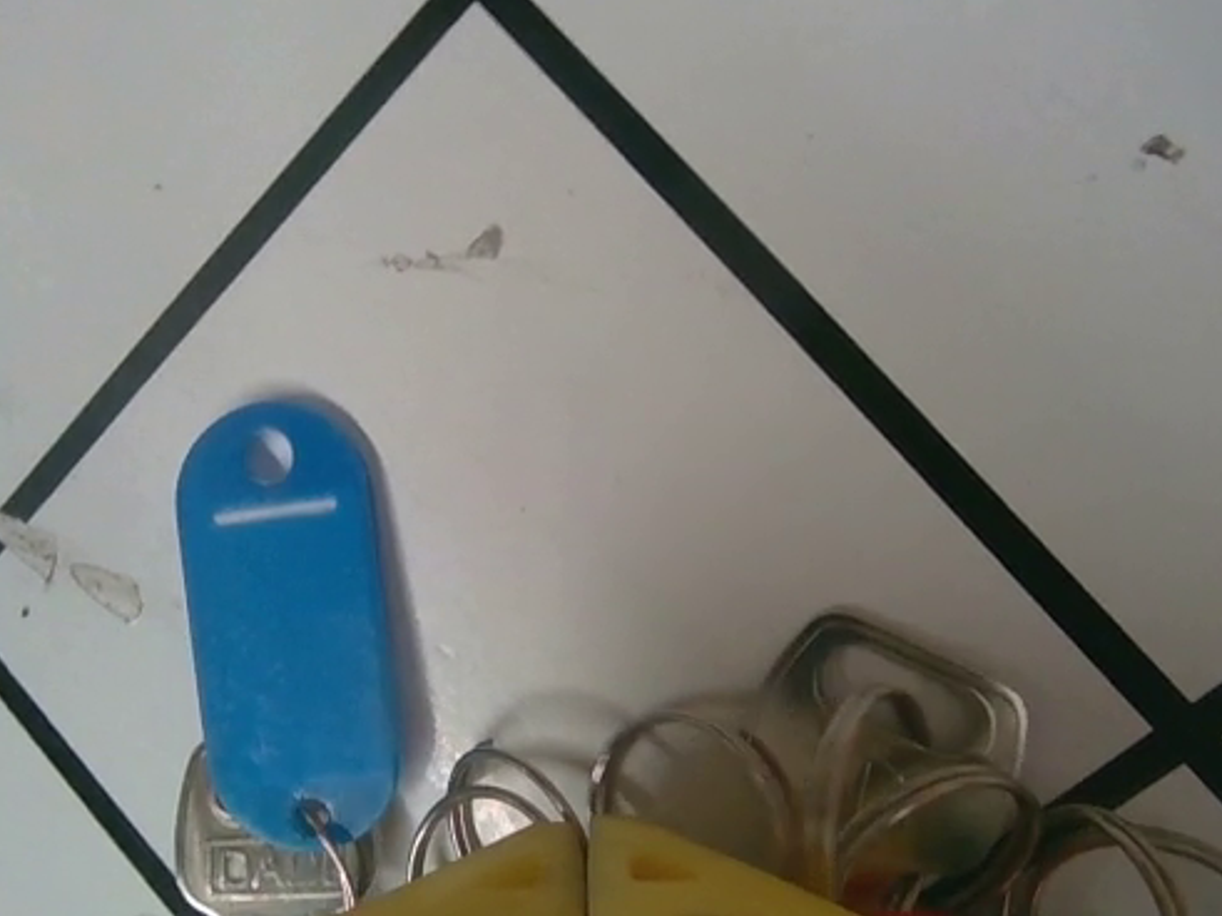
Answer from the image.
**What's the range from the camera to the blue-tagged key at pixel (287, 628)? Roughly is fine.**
11 cm

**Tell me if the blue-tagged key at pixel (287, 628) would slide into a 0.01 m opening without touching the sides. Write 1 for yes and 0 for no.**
0

